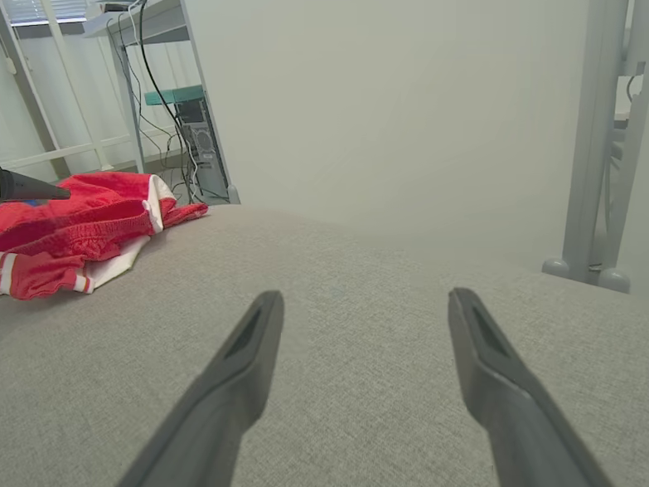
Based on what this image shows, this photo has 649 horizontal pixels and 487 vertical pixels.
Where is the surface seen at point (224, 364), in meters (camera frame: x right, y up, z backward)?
(-0.019, -0.023, -0.082)

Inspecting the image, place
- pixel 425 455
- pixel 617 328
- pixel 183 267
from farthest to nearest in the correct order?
pixel 183 267
pixel 617 328
pixel 425 455

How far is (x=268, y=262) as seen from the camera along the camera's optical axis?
0.40m

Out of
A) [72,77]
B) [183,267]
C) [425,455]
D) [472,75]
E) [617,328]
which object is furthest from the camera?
[72,77]

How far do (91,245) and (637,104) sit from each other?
0.61 m

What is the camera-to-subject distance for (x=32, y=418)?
0.25 m

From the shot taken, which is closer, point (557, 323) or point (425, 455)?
point (425, 455)

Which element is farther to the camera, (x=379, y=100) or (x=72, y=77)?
(x=72, y=77)

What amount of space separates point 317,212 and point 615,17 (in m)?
0.69

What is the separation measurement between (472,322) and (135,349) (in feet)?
0.87

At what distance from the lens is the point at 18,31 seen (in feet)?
7.58

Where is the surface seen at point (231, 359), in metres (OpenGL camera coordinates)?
(-0.018, -0.023, -0.083)

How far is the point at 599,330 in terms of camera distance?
0.25 metres

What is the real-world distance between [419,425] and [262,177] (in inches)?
39.09

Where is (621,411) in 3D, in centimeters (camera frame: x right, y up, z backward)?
(14.2, -8.1, -18.5)

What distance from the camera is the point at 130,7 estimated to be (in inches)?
50.70

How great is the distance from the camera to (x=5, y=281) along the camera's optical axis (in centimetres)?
36.6

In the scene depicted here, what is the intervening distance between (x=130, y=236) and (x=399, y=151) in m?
0.46

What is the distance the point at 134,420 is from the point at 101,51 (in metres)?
2.92

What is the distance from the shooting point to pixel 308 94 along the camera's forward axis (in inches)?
33.64

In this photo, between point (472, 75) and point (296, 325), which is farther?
point (472, 75)

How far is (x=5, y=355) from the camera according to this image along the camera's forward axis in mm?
322

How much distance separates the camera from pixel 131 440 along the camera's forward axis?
0.22m
